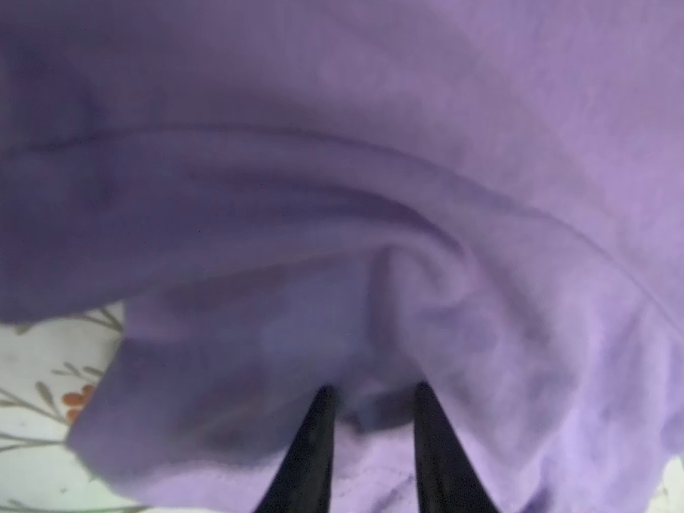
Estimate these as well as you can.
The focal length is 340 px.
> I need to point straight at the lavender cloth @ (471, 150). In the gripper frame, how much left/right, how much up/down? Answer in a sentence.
You'd move 0.9 inches to the right and 2.6 inches up.
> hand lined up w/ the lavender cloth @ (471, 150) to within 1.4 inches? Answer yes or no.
no
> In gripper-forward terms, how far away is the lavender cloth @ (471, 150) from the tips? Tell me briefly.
0.3 inches or so.
